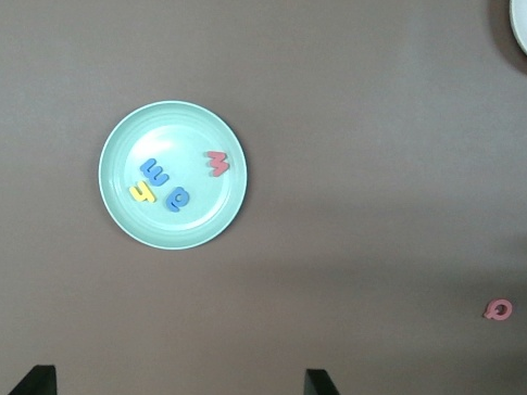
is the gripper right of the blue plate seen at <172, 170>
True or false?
True.

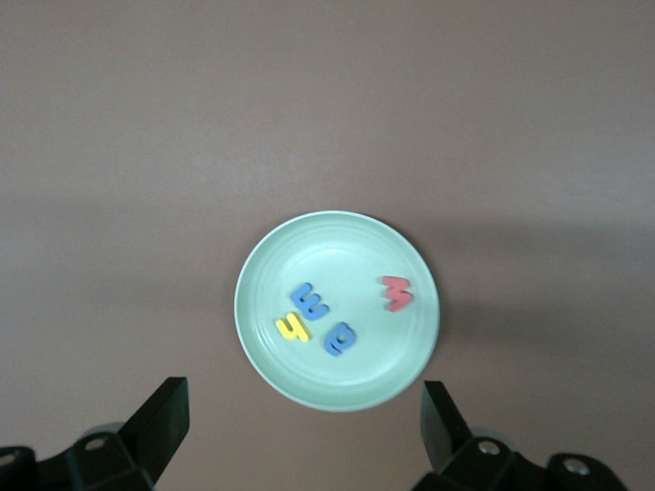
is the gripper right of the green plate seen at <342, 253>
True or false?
False.

